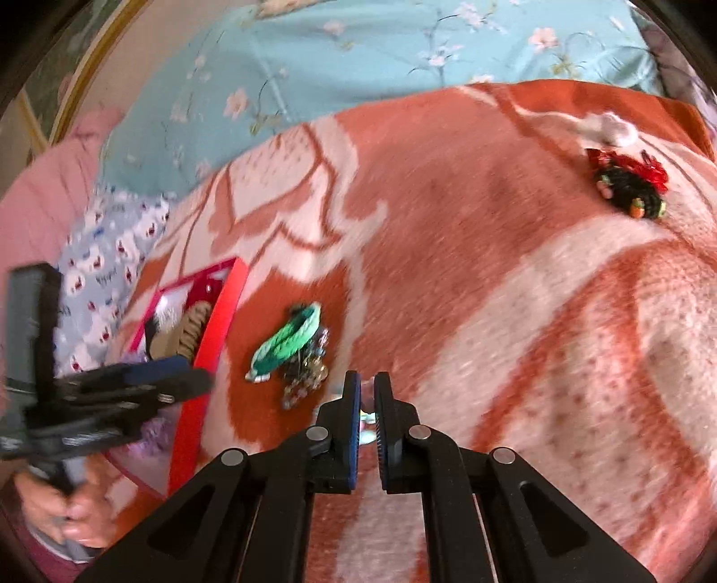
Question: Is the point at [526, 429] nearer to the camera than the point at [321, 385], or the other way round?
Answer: point at [526, 429]

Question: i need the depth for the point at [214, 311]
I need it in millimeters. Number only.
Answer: 258

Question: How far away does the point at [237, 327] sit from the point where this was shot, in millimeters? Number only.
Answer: 277

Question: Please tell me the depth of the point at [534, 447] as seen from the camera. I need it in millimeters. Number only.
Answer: 105

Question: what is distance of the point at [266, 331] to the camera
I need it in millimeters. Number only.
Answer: 264

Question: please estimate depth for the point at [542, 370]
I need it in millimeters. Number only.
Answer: 129

